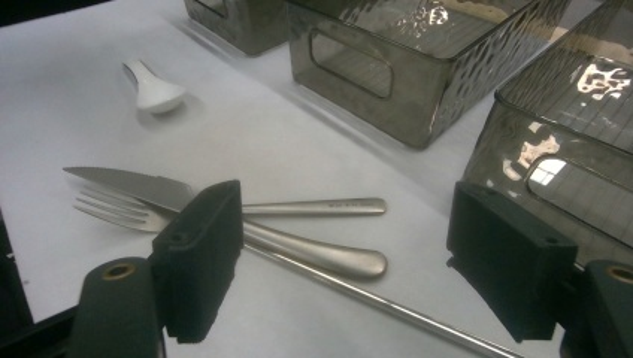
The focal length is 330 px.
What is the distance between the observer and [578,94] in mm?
289

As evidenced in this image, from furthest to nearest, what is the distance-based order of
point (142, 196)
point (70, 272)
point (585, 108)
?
point (585, 108), point (142, 196), point (70, 272)

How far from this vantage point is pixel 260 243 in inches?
7.93

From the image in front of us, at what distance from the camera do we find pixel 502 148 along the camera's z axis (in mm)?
179

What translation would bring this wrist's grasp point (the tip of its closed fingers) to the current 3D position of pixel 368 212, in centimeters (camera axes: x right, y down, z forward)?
(2.5, 1.6, 10.1)

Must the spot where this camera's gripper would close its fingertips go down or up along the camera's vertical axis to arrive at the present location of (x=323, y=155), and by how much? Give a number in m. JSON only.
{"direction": "up", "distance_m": 0.024}

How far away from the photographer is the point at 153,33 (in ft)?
1.29

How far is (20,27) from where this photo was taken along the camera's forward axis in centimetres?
40.7

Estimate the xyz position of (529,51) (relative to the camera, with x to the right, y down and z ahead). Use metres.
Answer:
(0.210, -0.126, 0.317)

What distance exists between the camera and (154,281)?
6.5cm

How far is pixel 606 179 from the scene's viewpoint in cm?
14.8

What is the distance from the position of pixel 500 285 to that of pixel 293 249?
0.13 meters

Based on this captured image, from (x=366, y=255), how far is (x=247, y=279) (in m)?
0.07

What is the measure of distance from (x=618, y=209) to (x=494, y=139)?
0.06m

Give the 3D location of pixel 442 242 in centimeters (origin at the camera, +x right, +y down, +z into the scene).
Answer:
(7.7, 3.9, 19.8)

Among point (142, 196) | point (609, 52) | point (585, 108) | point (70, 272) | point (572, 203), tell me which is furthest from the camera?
point (609, 52)

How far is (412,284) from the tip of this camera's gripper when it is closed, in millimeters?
98

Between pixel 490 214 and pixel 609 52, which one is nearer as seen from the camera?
pixel 490 214

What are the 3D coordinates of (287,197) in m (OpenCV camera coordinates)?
(-0.020, 0.013, 0.224)

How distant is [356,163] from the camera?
24.4cm

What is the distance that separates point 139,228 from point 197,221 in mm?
163

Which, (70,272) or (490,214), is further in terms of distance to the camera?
(70,272)

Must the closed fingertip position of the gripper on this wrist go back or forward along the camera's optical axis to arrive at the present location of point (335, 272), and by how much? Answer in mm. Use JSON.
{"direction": "forward", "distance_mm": 75}

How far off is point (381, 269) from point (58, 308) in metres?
0.18

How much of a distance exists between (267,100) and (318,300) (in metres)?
0.19

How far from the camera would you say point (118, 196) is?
0.749ft
